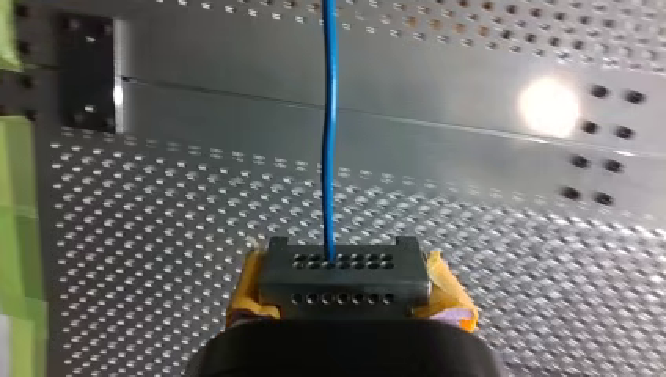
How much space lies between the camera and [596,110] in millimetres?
408

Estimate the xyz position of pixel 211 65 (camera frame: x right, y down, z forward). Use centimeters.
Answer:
(-10.9, -12.0, 41.5)

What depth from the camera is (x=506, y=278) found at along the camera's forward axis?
0.459 meters

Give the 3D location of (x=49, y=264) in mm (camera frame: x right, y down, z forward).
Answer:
(-291, 64, 484)

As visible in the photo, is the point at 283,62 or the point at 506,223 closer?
the point at 283,62

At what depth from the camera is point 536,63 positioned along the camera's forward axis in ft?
1.313

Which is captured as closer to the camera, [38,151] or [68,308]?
[38,151]

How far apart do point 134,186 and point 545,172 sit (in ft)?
1.254

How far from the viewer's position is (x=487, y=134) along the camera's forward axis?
0.420 meters

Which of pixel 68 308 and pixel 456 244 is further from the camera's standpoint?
pixel 68 308

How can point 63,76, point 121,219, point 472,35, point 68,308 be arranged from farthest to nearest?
point 68,308 > point 121,219 > point 63,76 > point 472,35

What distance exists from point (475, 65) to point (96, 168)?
0.358 metres

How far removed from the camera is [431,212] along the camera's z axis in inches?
17.48

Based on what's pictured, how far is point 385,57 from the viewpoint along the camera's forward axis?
405 millimetres

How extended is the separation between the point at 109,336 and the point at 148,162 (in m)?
0.201

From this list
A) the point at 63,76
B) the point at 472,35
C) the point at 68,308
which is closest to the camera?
the point at 472,35

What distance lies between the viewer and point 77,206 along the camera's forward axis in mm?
463

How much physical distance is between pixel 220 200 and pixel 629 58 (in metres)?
0.378

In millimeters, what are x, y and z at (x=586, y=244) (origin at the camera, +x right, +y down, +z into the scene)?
(235, 40, 444)

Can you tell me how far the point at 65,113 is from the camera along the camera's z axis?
43.3cm

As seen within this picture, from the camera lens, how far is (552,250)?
0.448 meters

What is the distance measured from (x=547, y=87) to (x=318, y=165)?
0.209 metres

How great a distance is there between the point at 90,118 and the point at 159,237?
12.7 centimetres
